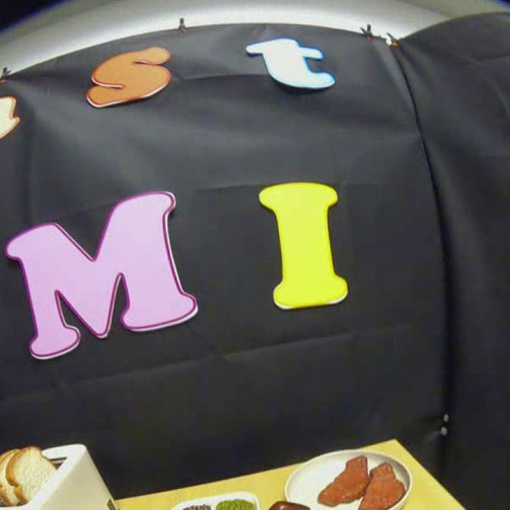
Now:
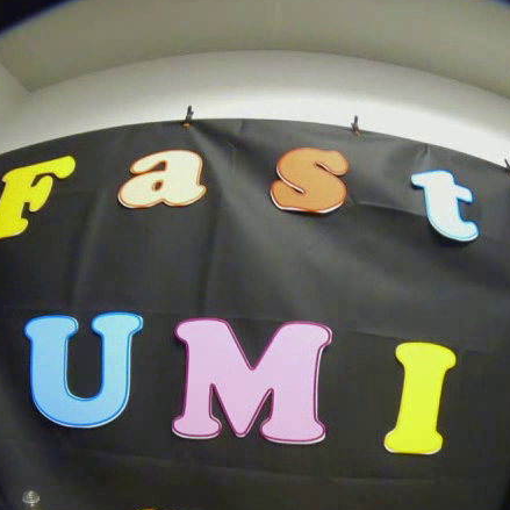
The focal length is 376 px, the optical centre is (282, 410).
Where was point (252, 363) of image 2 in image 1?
[92, 253]
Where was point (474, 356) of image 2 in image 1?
[360, 189]
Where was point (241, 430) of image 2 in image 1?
[101, 330]
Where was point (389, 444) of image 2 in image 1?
[281, 299]
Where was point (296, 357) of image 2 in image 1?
[139, 232]
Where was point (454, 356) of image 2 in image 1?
[335, 191]
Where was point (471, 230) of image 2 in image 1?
[325, 79]
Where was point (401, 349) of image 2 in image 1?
[265, 194]
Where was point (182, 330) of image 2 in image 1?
[13, 248]
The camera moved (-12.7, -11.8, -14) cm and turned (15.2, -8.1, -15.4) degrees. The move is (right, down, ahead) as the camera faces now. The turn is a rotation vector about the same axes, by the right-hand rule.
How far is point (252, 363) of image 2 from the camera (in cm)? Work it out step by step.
Same point in image 1: (92, 253)
Lens distortion: too large to triangulate
Depth by eye ~ 87.0 cm
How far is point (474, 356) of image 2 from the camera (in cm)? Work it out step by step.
Same point in image 1: (360, 189)
Lens distortion: too large to triangulate
Depth by eye ~ 90.1 cm
